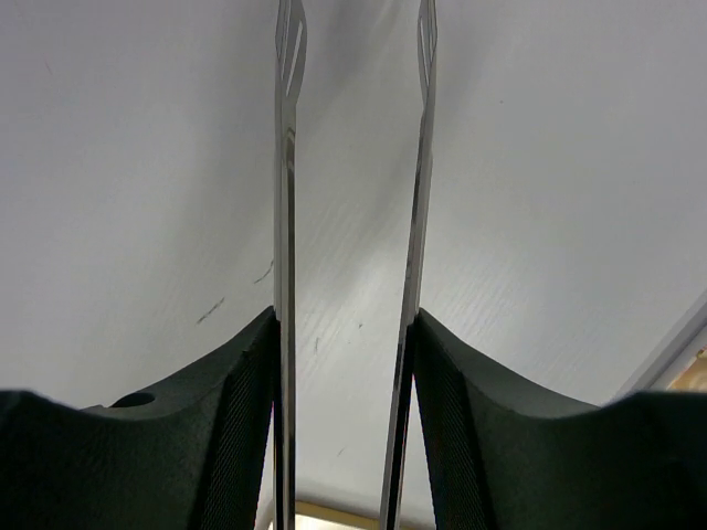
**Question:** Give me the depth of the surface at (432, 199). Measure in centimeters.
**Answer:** 23.3 cm.

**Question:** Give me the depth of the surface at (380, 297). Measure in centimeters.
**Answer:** 25.0 cm.

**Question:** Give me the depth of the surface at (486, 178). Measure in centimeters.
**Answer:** 23.1 cm.

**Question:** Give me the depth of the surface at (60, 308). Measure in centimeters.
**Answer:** 24.9 cm.

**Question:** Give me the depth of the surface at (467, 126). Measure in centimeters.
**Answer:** 22.3 cm.

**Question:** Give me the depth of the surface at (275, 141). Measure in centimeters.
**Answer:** 22.2 cm.

